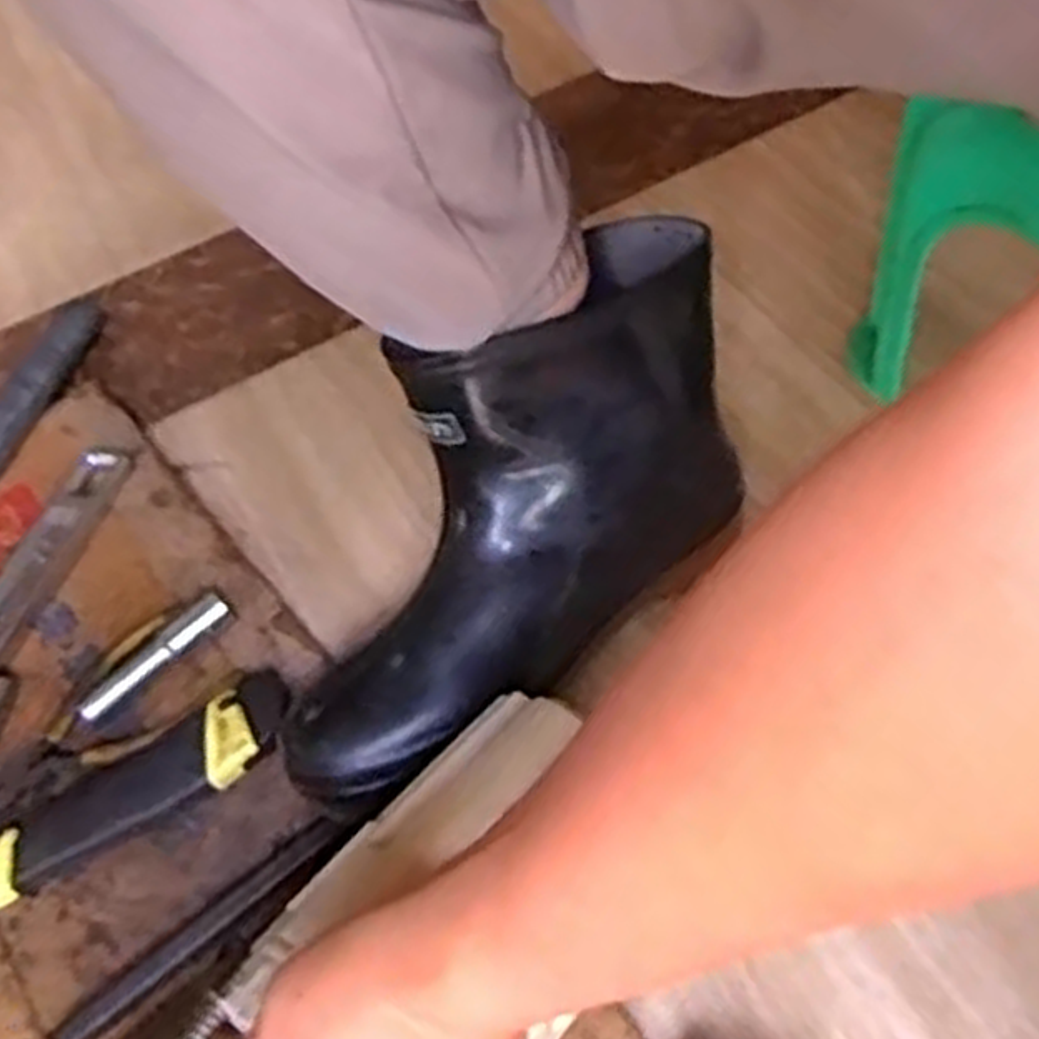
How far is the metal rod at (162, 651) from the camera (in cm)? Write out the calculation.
Edges: (77, 721), (223, 597)
Real size ≈ 9.3 cm
Size in pixels = sqrt((223 - 77)^2 + (721 - 597)^2) = 192 px
Focal length ≈ 1210 px
Depth = focal length * real size / size in pixels = 1210 * 9.3 / 192 = 58.6 cm
